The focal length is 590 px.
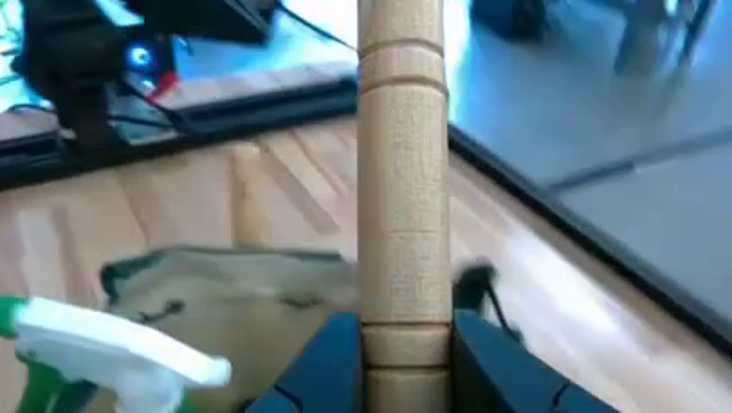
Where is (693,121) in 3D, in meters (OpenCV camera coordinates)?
(1.484, -0.382, 2.700)

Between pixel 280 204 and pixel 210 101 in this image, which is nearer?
pixel 280 204

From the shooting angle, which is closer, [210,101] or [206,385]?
[206,385]

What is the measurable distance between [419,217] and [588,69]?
131.41 inches

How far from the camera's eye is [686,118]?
273.1 cm

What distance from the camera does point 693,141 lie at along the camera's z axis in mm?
2554

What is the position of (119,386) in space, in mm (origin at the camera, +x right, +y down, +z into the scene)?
(-96, 70, 222)

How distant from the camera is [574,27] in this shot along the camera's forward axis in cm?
349.2

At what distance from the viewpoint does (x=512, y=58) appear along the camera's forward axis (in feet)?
10.538

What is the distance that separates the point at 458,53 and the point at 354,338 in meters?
3.303

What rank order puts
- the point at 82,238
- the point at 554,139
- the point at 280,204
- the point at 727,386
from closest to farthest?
the point at 727,386 → the point at 82,238 → the point at 280,204 → the point at 554,139

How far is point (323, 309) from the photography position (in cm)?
30.2

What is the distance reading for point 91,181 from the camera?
1.949ft

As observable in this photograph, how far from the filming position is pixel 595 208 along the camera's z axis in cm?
209.5

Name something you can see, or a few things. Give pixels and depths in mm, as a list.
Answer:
- green spray bottle (118, 381): 222 mm

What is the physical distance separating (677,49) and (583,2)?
0.601 metres

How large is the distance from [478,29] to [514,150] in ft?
4.682

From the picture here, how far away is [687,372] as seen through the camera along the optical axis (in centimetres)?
42.7
